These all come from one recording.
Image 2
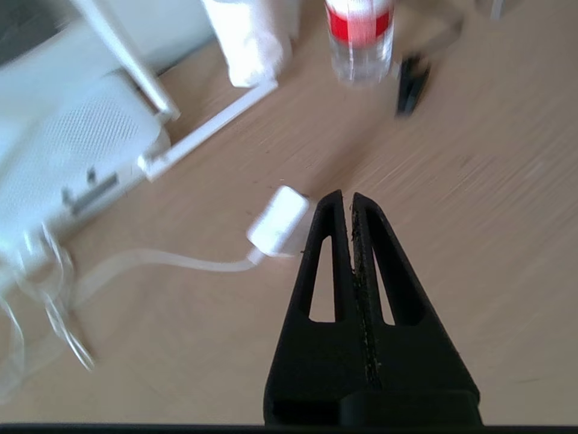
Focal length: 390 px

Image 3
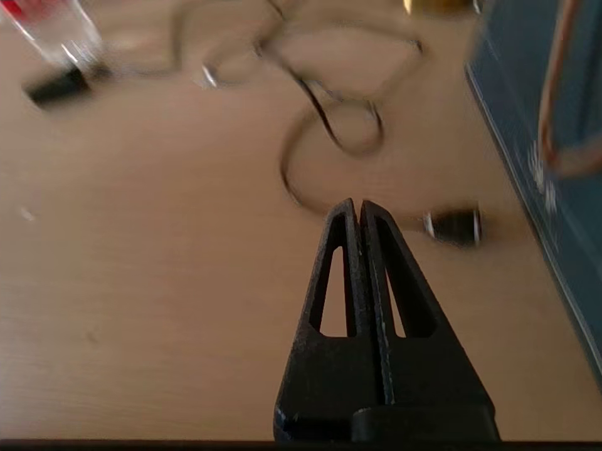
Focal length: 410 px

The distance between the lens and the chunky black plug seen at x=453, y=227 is 12.1 inches.
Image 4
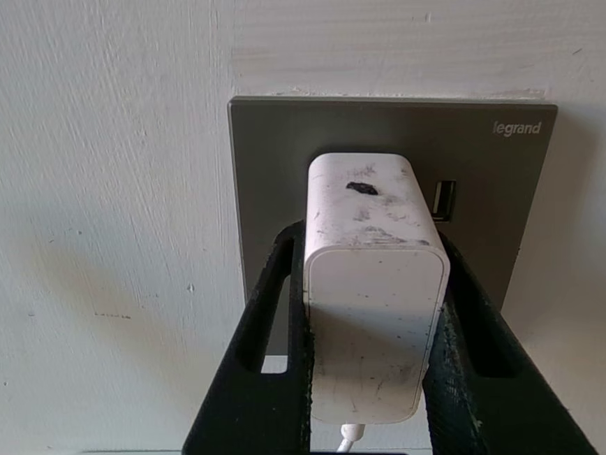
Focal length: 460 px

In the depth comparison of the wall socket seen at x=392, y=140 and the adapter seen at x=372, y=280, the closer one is the adapter.
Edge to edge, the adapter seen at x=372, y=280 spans 1.2 inches.
